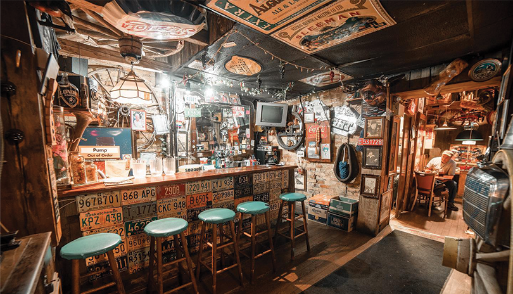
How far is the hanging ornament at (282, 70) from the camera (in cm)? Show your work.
Opposite edges: (282, 61), (282, 79)
True span ≈ 29.4 cm
Apparent span = 79 − 61 = 18 px
Focal length ≈ 180 px
Distance from the camera = focal length × true span / apparent span = 180 × 29.4 / 18 = 294.0 cm
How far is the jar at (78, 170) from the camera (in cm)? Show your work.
Opposite edges: (75, 151), (80, 184)
True span ≈ 33.0 cm
Apparent span = √((80 − 75)² + (184 − 151)²) = 33 px
Distance from the camera = focal length × true span / apparent span = 180 × 33.0 / 33 = 180.0 cm
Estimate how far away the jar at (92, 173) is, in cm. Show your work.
Opposite edges: (89, 161), (92, 183)
True span ≈ 22.6 cm
Apparent span = √((92 − 89)² + (183 − 161)²) = 22 px
Distance from the camera = focal length × true span / apparent span = 180 × 22.6 / 22 = 184.9 cm
